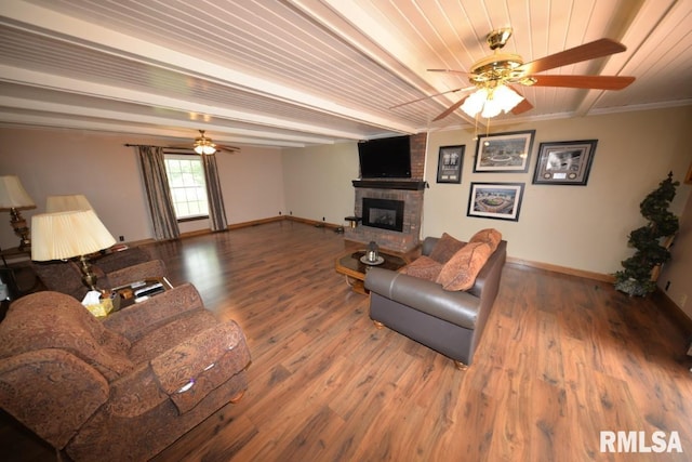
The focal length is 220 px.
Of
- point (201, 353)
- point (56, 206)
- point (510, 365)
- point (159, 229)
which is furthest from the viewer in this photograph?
point (159, 229)

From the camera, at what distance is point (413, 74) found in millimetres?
1791

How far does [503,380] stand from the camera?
5.68 ft

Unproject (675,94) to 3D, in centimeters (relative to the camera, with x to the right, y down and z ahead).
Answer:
(353, -146, 236)

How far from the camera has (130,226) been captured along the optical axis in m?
4.93

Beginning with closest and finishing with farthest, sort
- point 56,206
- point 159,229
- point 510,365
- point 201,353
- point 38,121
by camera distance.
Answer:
point 201,353 < point 510,365 < point 56,206 < point 38,121 < point 159,229

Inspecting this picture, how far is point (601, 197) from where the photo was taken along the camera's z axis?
3.09 m

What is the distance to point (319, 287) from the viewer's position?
3135mm

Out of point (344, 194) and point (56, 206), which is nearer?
point (56, 206)

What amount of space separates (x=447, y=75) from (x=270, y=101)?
1855 mm

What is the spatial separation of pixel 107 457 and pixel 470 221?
4.86 metres

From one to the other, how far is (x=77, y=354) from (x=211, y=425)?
0.91 m

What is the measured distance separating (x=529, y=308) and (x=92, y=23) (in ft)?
14.5

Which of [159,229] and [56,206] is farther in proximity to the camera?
[159,229]

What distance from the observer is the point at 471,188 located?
4.03m

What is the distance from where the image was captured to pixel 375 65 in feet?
5.80

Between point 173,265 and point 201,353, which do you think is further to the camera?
point 173,265

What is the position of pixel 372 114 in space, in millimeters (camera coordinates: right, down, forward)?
(381, -1679, 3164)

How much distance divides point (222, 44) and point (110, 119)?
2.86m

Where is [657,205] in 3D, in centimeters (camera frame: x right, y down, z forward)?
(369, -31, 261)

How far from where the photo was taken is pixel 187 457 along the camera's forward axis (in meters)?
1.29

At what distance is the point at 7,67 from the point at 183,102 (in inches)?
43.2

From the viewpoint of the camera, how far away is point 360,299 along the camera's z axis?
2836mm
